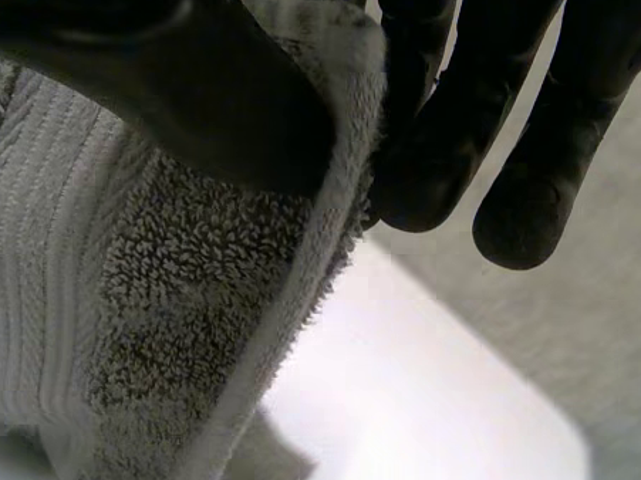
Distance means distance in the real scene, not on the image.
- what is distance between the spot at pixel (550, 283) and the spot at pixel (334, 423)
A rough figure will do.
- About 16 inches.
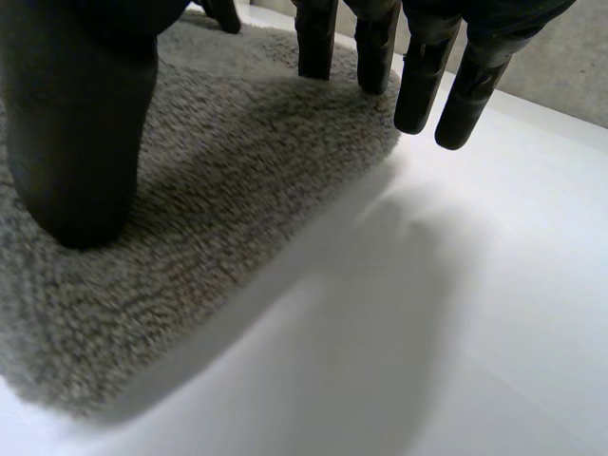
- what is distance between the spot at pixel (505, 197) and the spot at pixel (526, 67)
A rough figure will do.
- About 15 inches.
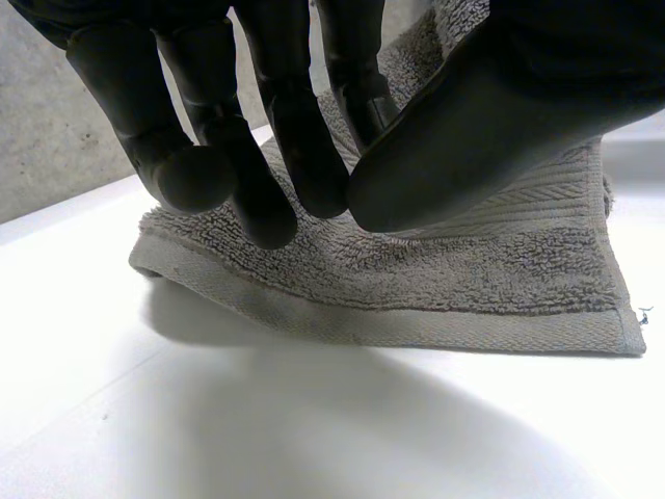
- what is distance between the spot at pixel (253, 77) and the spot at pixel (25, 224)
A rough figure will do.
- About 19 inches.
